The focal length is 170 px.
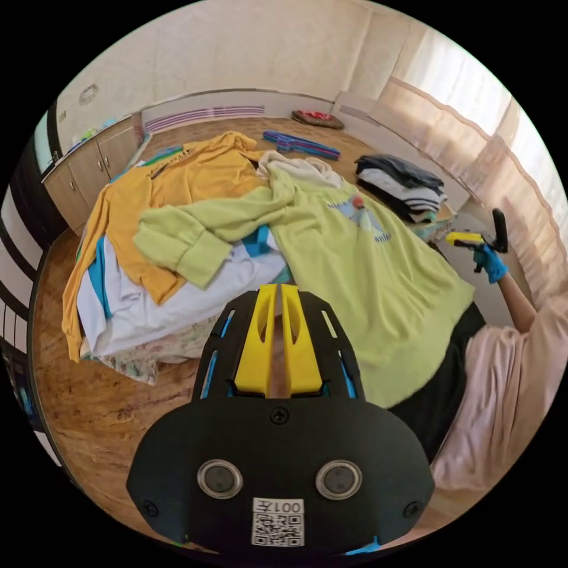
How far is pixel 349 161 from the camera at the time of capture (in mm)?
845

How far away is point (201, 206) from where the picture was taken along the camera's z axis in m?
0.301

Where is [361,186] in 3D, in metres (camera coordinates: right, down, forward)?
(0.353, -0.474, 0.653)

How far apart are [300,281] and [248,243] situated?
0.474 feet

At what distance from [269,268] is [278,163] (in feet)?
1.261

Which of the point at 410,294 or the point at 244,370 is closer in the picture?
the point at 244,370

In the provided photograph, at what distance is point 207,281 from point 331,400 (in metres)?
0.299

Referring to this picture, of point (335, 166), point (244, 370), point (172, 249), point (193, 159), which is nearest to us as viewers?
point (244, 370)

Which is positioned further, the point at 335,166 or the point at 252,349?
the point at 335,166

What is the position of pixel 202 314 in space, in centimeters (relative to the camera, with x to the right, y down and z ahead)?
(-17.0, 5.5, 30.5)

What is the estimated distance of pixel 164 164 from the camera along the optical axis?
393mm

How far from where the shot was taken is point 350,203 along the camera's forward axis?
0.456m

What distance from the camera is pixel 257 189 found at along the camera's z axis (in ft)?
1.151

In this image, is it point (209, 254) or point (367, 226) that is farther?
point (367, 226)

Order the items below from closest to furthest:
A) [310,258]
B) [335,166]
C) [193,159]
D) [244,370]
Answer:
[244,370]
[310,258]
[193,159]
[335,166]

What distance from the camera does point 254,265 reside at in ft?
1.086

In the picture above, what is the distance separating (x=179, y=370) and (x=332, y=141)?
204.4cm

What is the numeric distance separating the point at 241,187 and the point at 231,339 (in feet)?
1.442

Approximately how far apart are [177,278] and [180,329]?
0.362ft

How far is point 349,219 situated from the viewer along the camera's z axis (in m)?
0.417

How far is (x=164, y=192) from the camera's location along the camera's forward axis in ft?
1.256

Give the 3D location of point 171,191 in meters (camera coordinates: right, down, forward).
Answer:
(-0.348, -0.287, 0.380)

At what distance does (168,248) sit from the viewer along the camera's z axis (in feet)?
0.831
